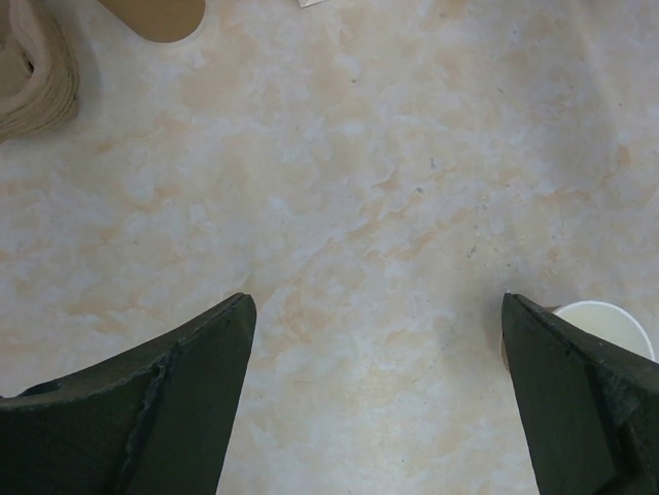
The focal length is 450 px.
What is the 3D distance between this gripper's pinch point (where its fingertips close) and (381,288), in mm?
224

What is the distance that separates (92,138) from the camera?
15.08 inches

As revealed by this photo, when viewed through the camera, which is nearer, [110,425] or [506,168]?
[110,425]

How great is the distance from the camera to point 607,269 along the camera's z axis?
1.203ft

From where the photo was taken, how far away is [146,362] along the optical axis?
0.09 meters

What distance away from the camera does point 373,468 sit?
1.187ft

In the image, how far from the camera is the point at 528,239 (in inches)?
14.56

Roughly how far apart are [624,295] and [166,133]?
0.42 meters

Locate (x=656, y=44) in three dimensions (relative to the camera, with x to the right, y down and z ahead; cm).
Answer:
(30.2, -18.8, 37.8)

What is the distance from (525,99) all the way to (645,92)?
0.12 metres

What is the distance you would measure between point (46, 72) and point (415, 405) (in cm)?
35.8

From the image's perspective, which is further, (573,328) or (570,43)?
(570,43)

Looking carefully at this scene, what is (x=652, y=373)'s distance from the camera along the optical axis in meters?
0.08

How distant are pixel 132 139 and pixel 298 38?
0.16 m

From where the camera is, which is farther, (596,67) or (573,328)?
(596,67)

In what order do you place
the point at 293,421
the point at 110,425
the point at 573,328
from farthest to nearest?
the point at 293,421
the point at 573,328
the point at 110,425

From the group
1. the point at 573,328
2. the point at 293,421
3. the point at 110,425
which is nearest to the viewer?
the point at 110,425

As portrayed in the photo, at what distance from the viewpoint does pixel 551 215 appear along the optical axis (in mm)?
371

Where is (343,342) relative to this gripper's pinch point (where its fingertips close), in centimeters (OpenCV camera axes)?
(-0.4, 5.9, 22.0)

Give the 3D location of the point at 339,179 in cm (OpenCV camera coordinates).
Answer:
(0.9, -5.7, 37.7)

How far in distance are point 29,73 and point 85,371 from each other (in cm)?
34.7

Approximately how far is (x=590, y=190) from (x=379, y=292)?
0.685 feet

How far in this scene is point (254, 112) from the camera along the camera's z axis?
382 millimetres

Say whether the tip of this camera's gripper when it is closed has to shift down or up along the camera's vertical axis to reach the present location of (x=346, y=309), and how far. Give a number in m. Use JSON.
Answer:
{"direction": "down", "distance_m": 0.032}

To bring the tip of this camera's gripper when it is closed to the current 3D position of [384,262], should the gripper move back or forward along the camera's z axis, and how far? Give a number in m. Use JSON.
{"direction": "forward", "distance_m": 0.223}

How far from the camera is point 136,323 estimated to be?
373 millimetres

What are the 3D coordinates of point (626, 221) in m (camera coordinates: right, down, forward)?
(0.265, -0.023, 0.369)
